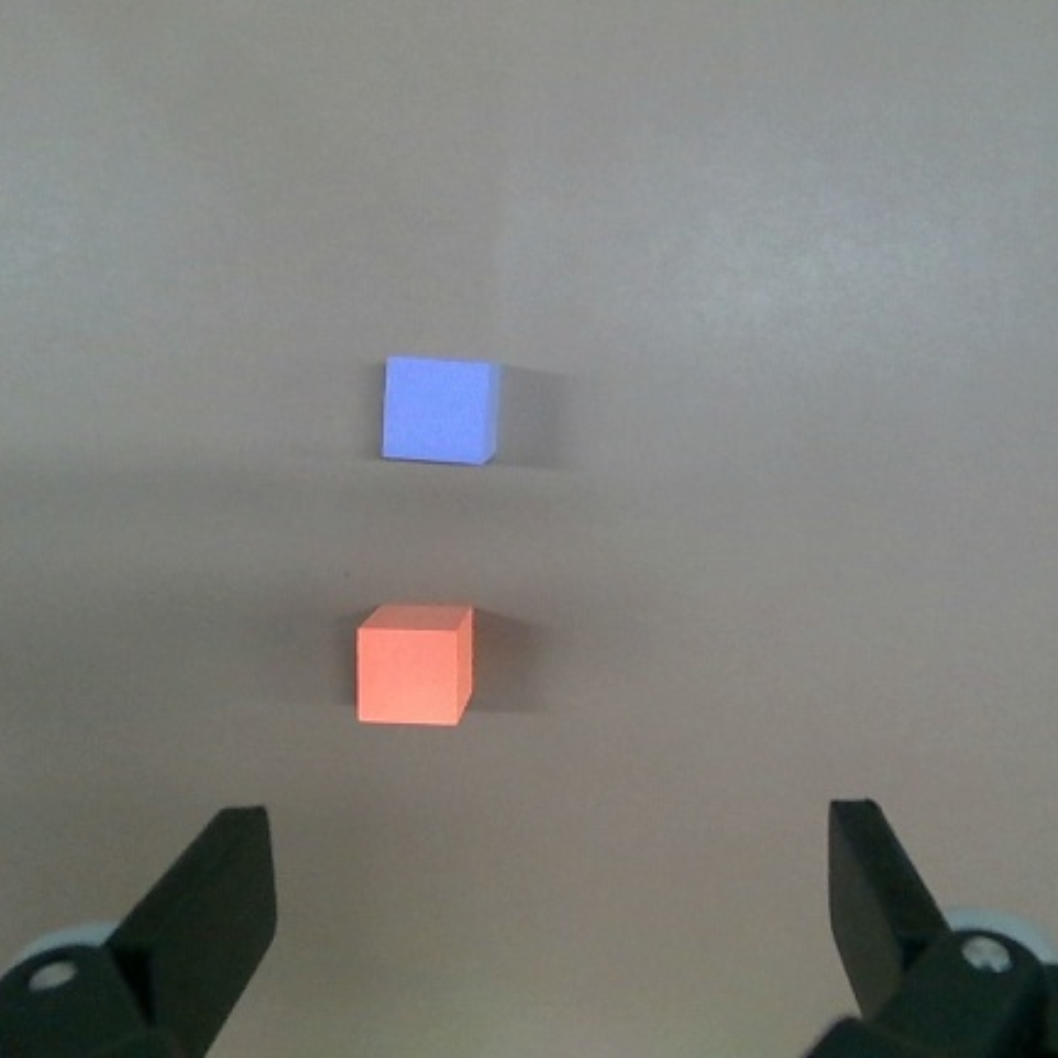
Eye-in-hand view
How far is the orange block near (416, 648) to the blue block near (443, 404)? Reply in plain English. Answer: I get 15.1 centimetres.
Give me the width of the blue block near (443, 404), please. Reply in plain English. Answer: Best guess: 6.6 centimetres.
